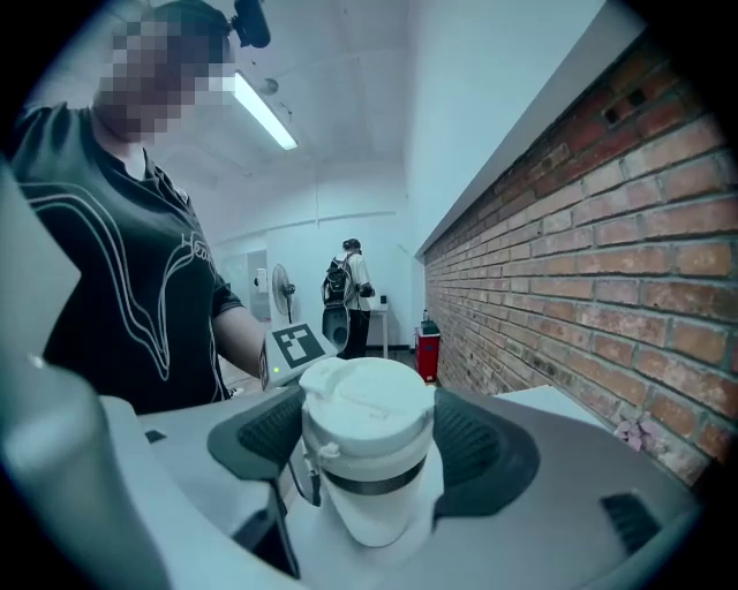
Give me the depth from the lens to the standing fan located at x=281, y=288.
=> 2.19 metres.
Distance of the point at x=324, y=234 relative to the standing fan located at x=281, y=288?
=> 1.02 metres.
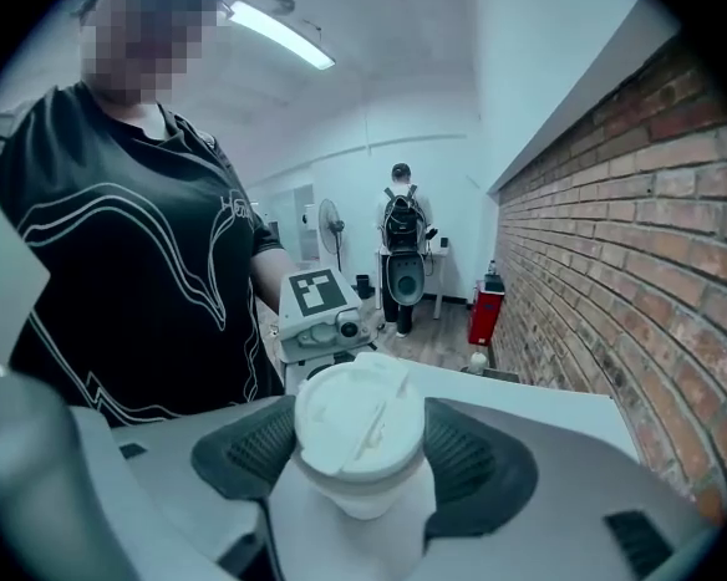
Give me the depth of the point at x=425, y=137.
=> 1.83 metres.
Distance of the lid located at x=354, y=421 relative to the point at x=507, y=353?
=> 1.33 metres.
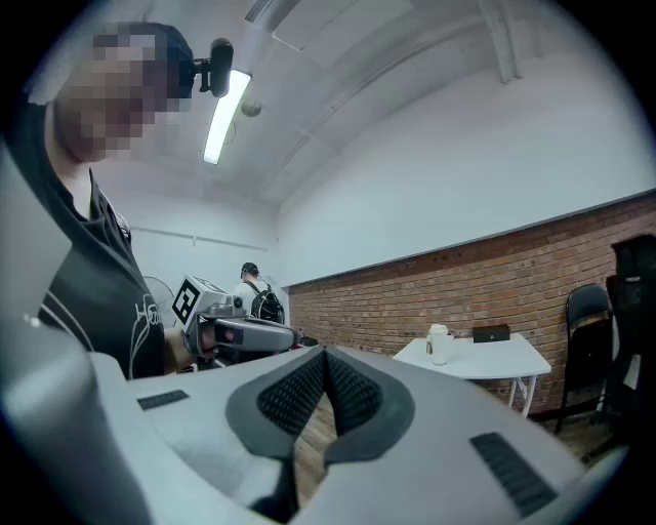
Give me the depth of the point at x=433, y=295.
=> 1.07 metres.
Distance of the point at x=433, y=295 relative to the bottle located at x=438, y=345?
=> 0.57 metres.
